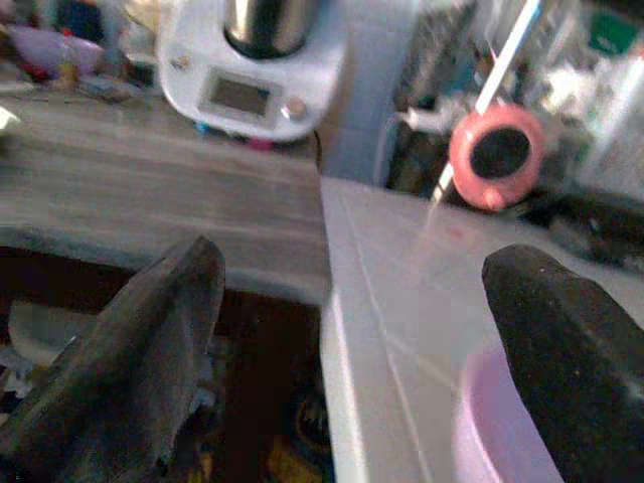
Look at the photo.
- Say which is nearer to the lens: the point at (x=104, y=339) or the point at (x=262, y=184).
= point at (x=104, y=339)
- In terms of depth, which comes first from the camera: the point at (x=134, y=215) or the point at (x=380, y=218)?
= point at (x=134, y=215)
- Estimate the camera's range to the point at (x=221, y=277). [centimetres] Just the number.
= 10.1
